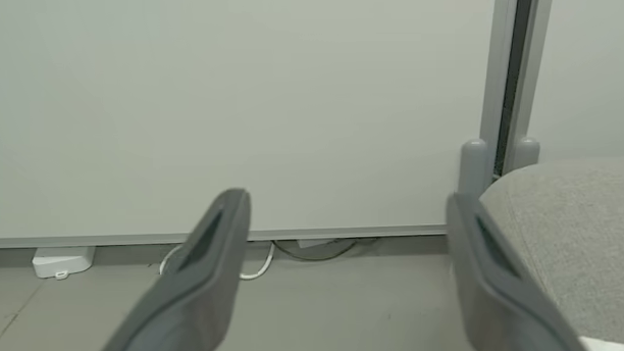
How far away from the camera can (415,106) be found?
2.380 feet

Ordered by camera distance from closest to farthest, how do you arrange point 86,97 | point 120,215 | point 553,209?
point 553,209 < point 86,97 < point 120,215

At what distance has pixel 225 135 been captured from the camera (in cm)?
76.6

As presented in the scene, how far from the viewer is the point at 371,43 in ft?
2.234

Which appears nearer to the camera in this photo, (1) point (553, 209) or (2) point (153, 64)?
(1) point (553, 209)

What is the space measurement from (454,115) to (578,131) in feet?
0.647

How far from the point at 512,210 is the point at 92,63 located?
594 millimetres

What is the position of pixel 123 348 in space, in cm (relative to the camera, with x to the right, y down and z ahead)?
(-2.6, 2.4, 7.2)

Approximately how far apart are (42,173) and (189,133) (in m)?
0.255

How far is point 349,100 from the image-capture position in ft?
2.380

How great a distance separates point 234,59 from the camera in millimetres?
704

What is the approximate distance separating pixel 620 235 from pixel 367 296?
0.512m

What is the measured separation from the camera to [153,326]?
7.5 cm

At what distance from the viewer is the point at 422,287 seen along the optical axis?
0.825 meters

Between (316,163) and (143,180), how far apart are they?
278 mm

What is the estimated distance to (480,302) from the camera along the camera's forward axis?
8.0 cm

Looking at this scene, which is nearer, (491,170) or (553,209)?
(553,209)

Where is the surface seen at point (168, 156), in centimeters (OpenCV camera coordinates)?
(-22.1, -2.9, 79.0)

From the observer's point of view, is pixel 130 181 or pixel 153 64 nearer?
pixel 153 64

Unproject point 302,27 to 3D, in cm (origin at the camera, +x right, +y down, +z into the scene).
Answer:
(-1.3, -20.0, 67.5)

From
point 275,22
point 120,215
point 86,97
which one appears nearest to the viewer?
point 275,22

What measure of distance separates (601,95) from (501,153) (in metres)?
0.167

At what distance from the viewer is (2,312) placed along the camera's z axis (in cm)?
84.1
